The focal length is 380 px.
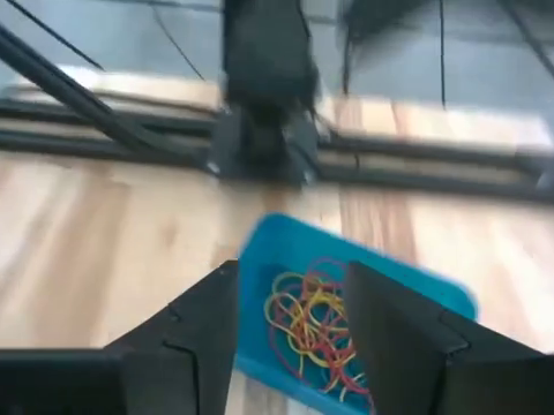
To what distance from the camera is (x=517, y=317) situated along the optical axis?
1.202ft

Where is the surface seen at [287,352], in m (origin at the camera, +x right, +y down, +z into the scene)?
(0.009, 0.123, 0.317)

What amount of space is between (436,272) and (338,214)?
11.5cm

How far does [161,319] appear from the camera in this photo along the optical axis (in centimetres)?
6.8

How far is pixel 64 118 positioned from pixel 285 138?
0.274m

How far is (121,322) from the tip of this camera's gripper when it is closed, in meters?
0.265

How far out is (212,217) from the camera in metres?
0.400

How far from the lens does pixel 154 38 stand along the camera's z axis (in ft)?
7.394

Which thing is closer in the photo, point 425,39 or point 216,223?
point 216,223

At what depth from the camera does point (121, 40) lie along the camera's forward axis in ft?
7.213

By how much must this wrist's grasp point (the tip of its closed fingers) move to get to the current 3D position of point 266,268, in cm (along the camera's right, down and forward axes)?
(-1.6, 3.9, 25.3)

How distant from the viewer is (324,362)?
0.307 m

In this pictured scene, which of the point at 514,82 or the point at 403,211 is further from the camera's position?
the point at 514,82

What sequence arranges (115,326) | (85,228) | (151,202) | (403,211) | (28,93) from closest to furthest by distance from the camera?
(115,326)
(85,228)
(151,202)
(403,211)
(28,93)

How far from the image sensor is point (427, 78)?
2.316 m

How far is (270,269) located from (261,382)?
0.104 metres

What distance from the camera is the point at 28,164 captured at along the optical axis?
418 mm

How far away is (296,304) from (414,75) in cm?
232.5

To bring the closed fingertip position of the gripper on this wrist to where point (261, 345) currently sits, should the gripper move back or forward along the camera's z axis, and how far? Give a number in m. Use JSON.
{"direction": "forward", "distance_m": 0.210}

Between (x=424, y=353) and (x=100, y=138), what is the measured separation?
44.9cm

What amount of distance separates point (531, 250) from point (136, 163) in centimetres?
45.4

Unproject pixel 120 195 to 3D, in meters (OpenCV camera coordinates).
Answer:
(-0.173, -0.013, 0.405)

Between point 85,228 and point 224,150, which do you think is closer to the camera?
point 85,228

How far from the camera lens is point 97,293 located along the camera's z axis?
333 mm

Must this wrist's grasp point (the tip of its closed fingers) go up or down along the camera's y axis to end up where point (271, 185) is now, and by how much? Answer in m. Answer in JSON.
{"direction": "up", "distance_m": 0.045}

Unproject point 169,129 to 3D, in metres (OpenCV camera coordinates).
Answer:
(-0.134, -0.096, 0.458)

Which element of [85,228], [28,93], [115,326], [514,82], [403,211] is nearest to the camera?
[115,326]
